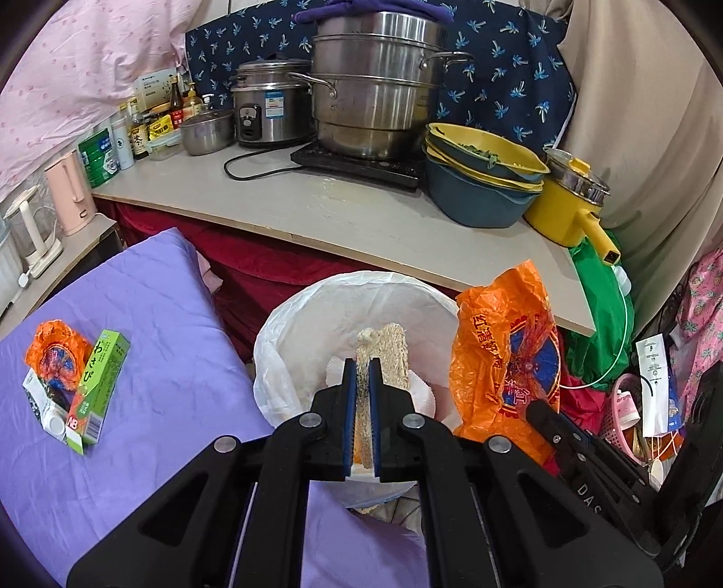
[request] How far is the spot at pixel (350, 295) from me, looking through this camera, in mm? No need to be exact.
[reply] 363 mm
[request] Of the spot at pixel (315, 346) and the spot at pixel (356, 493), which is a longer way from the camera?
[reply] The spot at pixel (315, 346)
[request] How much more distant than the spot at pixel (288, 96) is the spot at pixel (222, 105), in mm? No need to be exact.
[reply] 310 mm
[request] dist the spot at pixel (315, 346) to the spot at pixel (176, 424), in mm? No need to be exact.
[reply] 217 mm
